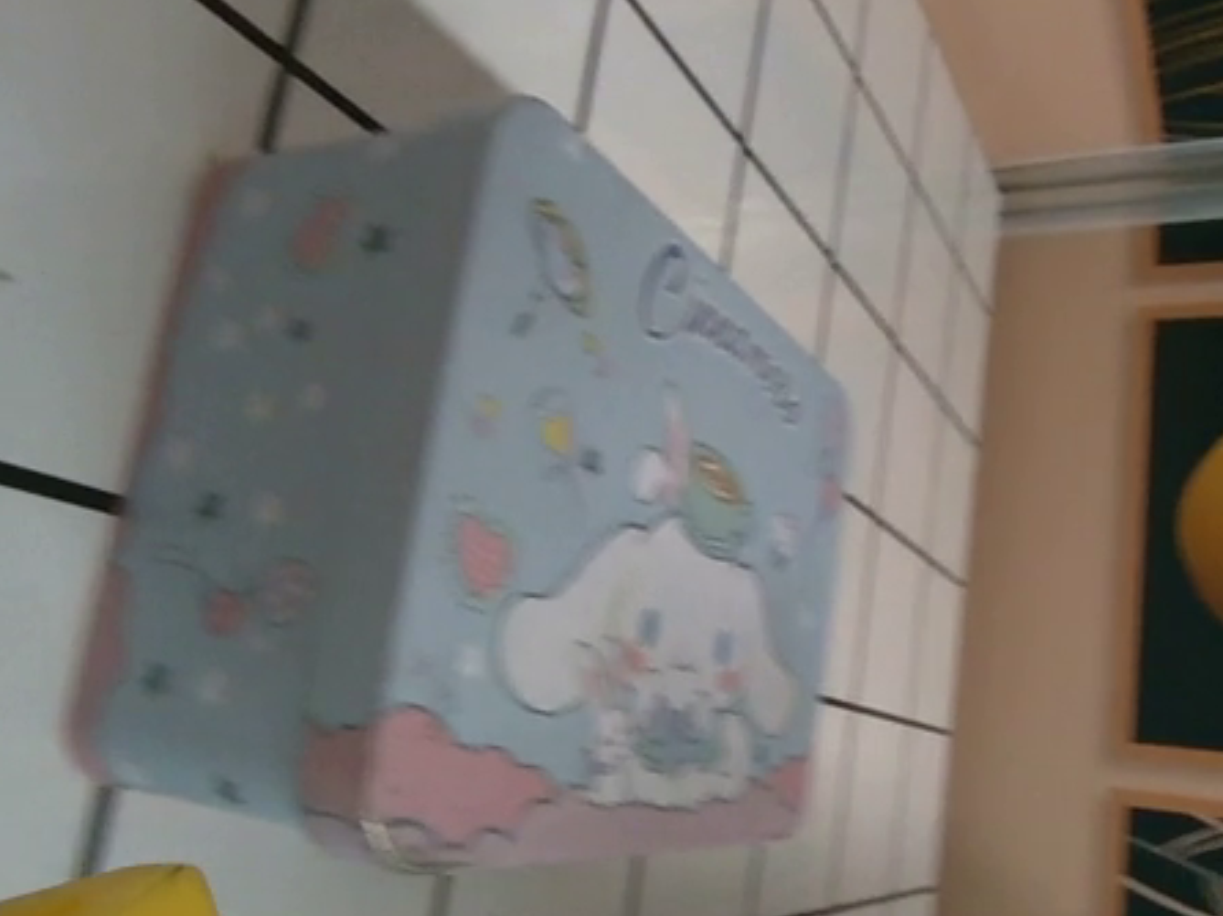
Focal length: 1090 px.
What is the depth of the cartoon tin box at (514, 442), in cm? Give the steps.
Physical span ≈ 12.5 cm
Edge pixels: (409, 864), (588, 146)
Span in the image = √((588 − 409)² + (864 − 146)²) = 740 px
Depth = focal length × physical span ÷ span in the image = 1090 × 12.5 ÷ 740 = 18.4 cm
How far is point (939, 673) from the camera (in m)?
0.700
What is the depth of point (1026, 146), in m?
0.804
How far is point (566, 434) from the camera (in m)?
0.194
